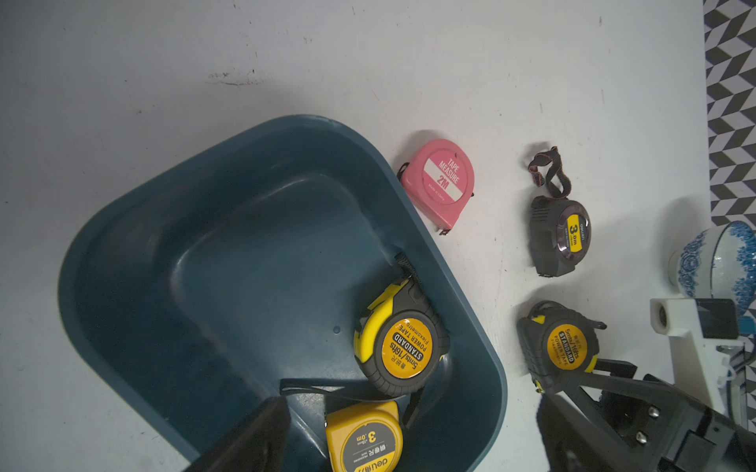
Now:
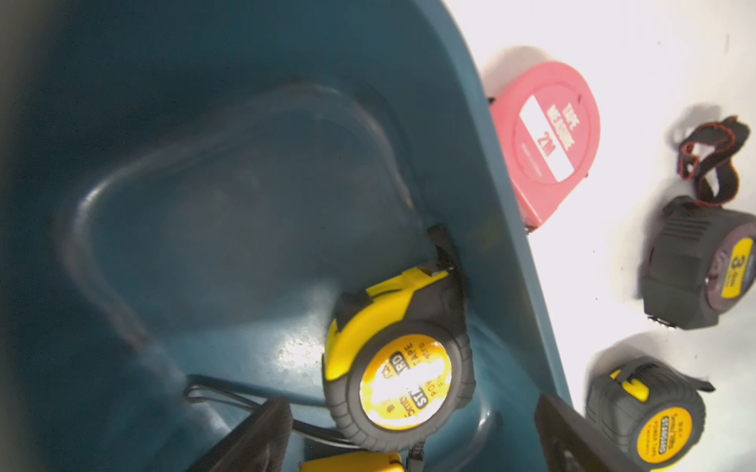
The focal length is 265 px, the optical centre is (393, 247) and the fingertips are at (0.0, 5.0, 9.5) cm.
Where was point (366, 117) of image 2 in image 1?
[337, 185]
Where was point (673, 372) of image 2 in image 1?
[564, 306]
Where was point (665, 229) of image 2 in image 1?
[532, 217]
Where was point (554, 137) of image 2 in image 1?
[446, 177]
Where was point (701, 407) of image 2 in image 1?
[585, 323]
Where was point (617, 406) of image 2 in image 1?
[528, 331]
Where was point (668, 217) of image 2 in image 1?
[533, 210]
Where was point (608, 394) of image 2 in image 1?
[523, 326]
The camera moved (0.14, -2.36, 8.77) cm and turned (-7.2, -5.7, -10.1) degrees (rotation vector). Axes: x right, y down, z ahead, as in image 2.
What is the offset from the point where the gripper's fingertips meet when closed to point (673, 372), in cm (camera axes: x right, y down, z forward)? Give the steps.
Match in image 1: (564, 306)
Lens distortion: small
Without the rotation = (564, 306) rotated by (7.2, 5.7, 10.1) degrees = (587, 307)
Shift in x = 587 - 673 = -86 px
Pixels from centre = 587 - 393 = 194 px
Depth = (focal length * move right - pixels from centre * move ahead) / shift = (265 * 0.14 - 194 * 8.77) / (-86) = (37.1 - 1701.38) / (-86) = -1664.28 / (-86) = 19.4 cm
Right of the camera: about 20.6 cm
Down from the camera: about 8.5 cm
Offset = (right, down, depth) - fingertips = (20.6, 8.5, 19.4) - (0.0, 5.0, 9.5) = (20.6, 3.5, 9.9) cm
Would the fingertips close on that exact spot? no
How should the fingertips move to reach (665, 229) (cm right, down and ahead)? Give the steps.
Match in image 1: (532, 217)
Lens distortion: small
Without the rotation = (532, 217) rotated by (7.2, 5.7, 10.1) degrees = (577, 209)
Shift in x = 577 - 665 = -88 px
Pixels from centre = 577 - 393 = 184 px
Depth = (focal length * move right - pixels from centre * move ahead) / shift = (265 * 0.14 - 184 * 8.77) / (-88) = (37.1 - 1613.68) / (-88) = -1576.58 / (-88) = 17.9 cm
Right of the camera = (x - centre x) * depth / focal length = (665 - 393) * 17.9 / 265 = 18.4 cm
Down from the camera = (y - centre y) * depth / focal length = (229 - 247) * 17.9 / 265 = -1.2 cm
Offset = (right, down, depth) - fingertips = (18.4, -1.2, 17.9) - (0.0, 5.0, 9.5) = (18.4, -6.2, 8.4) cm
Would the fingertips close on that exact spot? no
